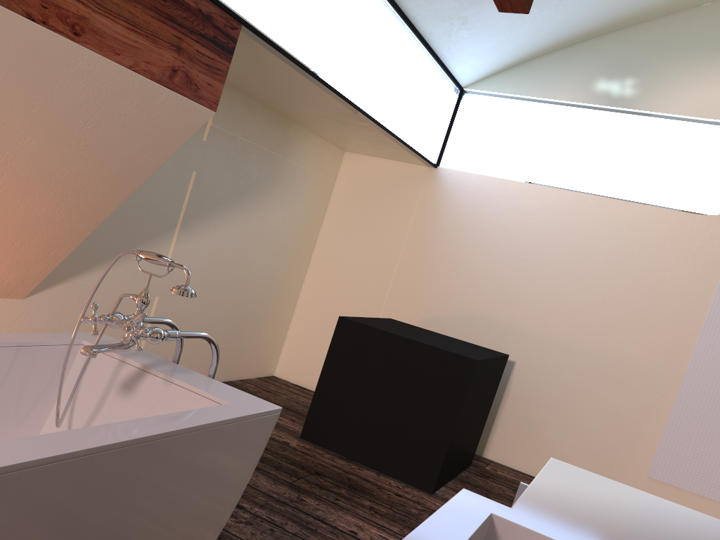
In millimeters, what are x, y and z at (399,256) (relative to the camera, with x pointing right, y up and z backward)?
(297, 294, -4736)

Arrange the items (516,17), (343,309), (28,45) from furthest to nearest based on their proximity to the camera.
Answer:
(343,309), (516,17), (28,45)

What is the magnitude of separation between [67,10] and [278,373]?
360 cm

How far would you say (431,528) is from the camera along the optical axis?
798 millimetres

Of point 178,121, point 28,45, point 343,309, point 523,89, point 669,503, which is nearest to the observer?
point 669,503

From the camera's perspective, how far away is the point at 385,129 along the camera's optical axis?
12.4 feet

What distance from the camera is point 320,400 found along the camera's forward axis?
3698 mm

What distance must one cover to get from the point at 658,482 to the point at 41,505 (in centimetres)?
379

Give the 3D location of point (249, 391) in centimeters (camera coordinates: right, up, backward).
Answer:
(-79, -69, -448)

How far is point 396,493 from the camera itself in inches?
129

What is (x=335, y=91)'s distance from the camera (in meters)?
3.19

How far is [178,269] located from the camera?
3.75m

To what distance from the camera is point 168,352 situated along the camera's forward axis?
12.8ft

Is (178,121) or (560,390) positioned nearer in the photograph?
(178,121)

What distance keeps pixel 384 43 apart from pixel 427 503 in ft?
8.40

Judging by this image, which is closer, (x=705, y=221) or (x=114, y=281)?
(x=114, y=281)

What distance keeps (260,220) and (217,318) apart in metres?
0.74

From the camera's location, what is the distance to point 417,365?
136 inches

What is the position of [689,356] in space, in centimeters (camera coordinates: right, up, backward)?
(205, -38, -387)

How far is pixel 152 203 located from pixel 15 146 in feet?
4.27

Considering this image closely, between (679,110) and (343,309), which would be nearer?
(679,110)

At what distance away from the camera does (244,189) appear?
4062 mm

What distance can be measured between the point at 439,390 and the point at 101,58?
7.45ft
